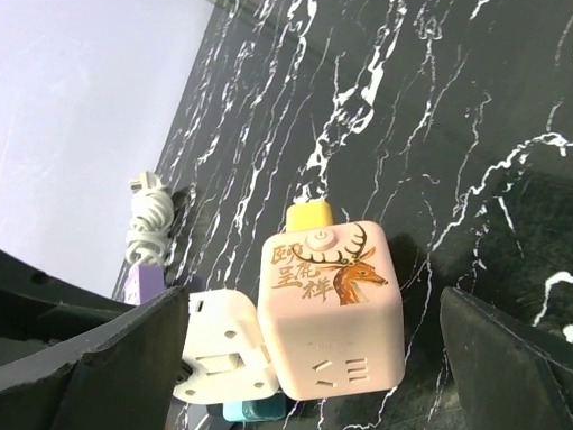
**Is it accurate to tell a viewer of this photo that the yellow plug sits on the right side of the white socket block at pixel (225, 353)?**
yes

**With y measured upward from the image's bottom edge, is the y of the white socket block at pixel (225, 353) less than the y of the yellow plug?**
yes

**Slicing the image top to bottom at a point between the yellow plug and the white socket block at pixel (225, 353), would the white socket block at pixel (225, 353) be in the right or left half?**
left

